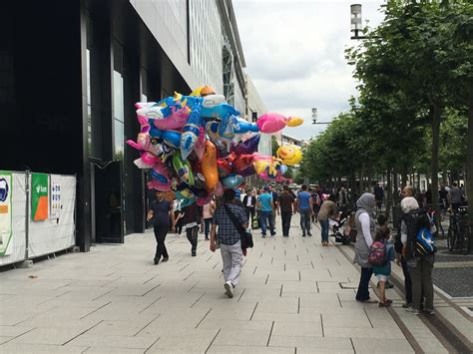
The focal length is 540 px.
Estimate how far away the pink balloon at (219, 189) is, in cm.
862.5
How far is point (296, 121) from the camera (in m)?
9.074
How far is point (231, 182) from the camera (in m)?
8.797
